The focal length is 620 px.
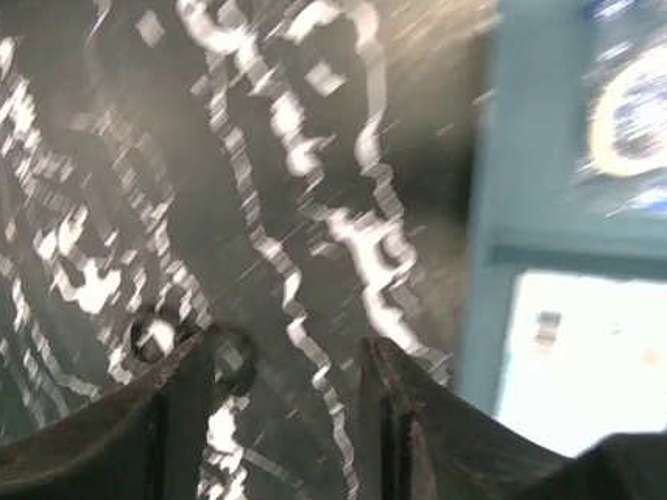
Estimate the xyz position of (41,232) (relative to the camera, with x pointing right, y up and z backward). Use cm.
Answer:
(-13.0, 0.8, -26.9)

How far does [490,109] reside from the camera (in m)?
0.21

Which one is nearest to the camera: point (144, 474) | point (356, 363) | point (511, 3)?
point (144, 474)

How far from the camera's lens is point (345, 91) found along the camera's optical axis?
219 mm

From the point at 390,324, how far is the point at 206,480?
12.7cm

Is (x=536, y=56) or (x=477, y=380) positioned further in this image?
(x=477, y=380)

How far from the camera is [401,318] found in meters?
0.24

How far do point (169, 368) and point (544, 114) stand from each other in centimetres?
15.1

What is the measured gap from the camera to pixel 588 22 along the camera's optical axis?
0.19 m

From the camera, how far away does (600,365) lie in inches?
8.79

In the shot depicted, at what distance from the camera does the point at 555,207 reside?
0.699ft

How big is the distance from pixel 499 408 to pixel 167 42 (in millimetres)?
188

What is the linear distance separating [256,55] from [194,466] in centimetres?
15.6

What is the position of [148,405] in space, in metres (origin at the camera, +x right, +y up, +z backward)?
(-0.029, -0.024, -0.094)

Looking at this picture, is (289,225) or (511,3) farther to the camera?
(289,225)

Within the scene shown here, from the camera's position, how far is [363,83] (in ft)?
0.71

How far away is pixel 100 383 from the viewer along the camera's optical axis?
11.31 inches

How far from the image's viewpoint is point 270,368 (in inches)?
10.29

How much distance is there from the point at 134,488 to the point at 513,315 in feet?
0.58

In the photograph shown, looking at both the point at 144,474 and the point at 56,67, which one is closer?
the point at 144,474

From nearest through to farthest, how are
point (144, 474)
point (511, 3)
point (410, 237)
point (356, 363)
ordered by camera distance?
point (144, 474)
point (511, 3)
point (410, 237)
point (356, 363)

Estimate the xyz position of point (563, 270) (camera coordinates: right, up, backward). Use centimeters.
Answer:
(8.1, -0.7, -21.8)

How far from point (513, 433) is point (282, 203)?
0.543ft
